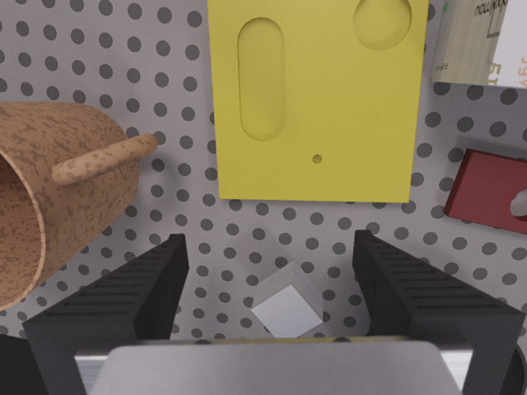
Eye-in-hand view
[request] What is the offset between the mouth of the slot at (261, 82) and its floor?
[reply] Approx. 3 mm
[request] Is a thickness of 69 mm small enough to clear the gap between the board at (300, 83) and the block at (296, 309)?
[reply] No
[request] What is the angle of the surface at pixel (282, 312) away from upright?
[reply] Approx. 90°
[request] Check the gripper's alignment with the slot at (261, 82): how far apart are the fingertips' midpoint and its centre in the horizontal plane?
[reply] Approx. 66 mm
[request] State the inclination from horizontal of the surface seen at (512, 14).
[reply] Approx. 0°
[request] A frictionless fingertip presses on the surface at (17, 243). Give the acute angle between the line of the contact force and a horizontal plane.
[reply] Approx. 4°
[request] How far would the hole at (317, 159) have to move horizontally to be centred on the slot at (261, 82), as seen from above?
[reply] Approx. 49 mm
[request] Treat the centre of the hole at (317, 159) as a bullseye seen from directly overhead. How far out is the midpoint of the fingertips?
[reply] Approx. 32 mm
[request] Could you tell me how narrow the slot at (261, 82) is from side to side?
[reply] Approx. 24 mm
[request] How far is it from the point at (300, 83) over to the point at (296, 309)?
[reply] Approx. 120 mm
